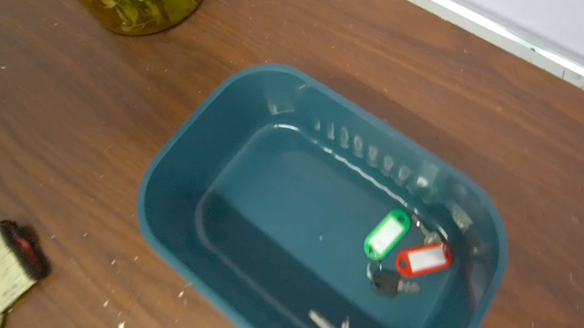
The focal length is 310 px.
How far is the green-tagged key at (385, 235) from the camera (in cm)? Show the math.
Physical span ~ 5.2 cm
Edge pixels: (366, 256), (407, 213)
Span in the image = sqrt((407 - 366)**2 + (256 - 213)**2) = 59 px
Depth = focal length * physical span / span in the image = 310 * 5.2 / 59 = 27.3 cm
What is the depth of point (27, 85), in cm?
35.2
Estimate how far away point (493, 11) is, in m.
0.334
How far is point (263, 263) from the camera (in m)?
0.277
